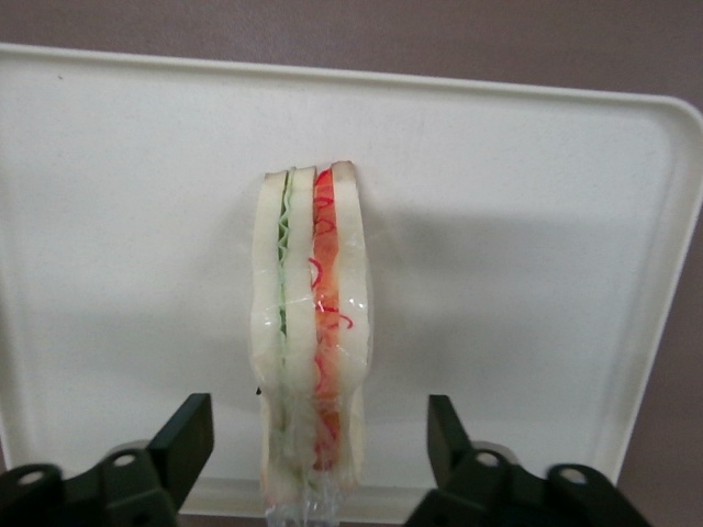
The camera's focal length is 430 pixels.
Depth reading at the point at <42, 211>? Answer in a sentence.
That's 8.8 in.
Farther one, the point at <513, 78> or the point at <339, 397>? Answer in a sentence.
The point at <513, 78> sits farther back.
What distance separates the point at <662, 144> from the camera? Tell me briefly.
Estimated at 8.5 in.
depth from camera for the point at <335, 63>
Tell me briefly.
Looks like 8.1 in.
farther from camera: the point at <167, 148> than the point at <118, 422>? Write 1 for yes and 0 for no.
0
